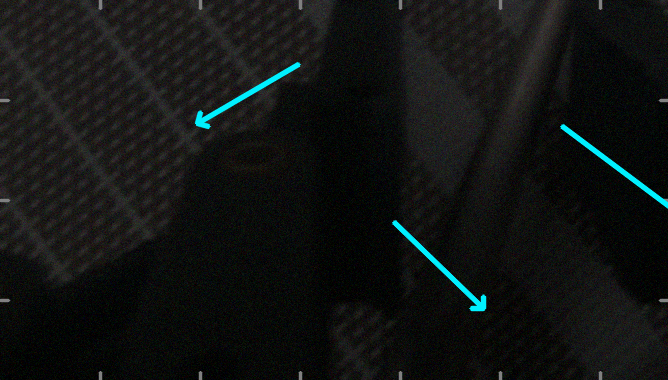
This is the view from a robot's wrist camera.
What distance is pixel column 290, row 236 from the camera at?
In camera coordinates, pixel column 290, row 236 has a depth of 0.06 m.
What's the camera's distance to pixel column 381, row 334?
Measured from the camera, pixel column 381, row 334 is 0.10 m away.
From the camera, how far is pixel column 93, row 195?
Seen from the camera, pixel column 93, row 195 lies at a depth of 0.11 m.
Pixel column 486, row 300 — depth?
In camera coordinates, pixel column 486, row 300 has a depth of 0.10 m.
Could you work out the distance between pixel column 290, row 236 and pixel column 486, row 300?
The Euclidean distance from pixel column 290, row 236 to pixel column 486, row 300 measures 0.04 m.
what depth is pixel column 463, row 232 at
From the viewpoint of this photo, pixel column 463, row 232 is 0.09 m away.
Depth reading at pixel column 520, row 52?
The estimated depth of pixel column 520, row 52 from the camera is 0.10 m.
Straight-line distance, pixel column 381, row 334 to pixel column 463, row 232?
The estimated distance from pixel column 463, row 232 to pixel column 381, row 334 is 0.02 m.
